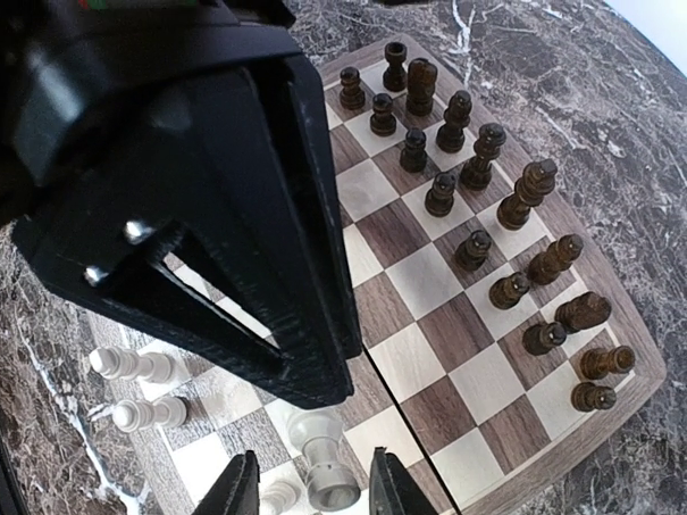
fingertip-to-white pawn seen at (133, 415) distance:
10 centimeters
